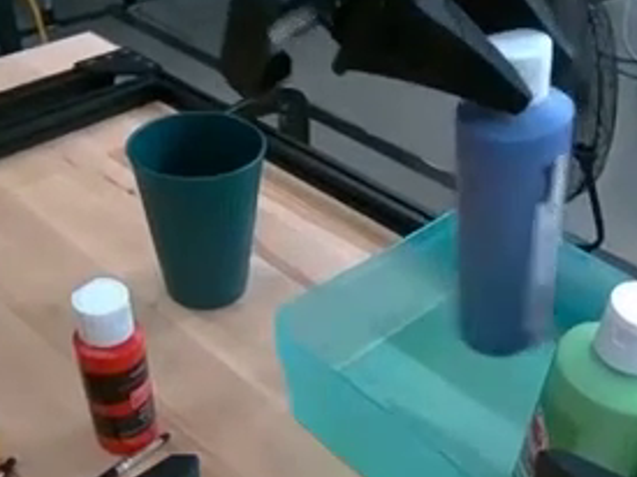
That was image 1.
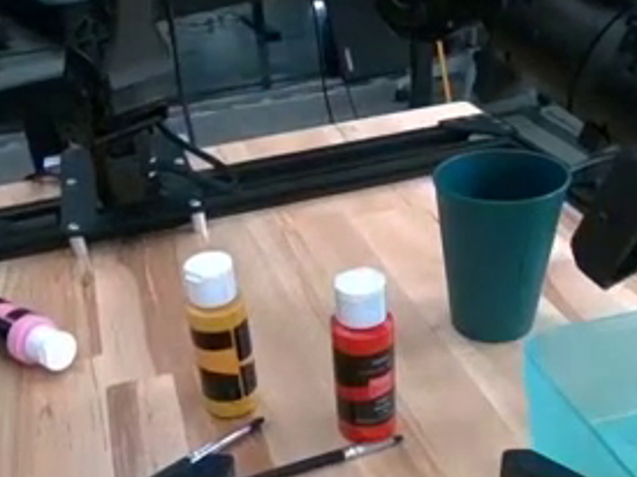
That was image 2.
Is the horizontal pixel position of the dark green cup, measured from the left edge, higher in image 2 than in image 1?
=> yes
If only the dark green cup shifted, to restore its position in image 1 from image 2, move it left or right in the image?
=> left
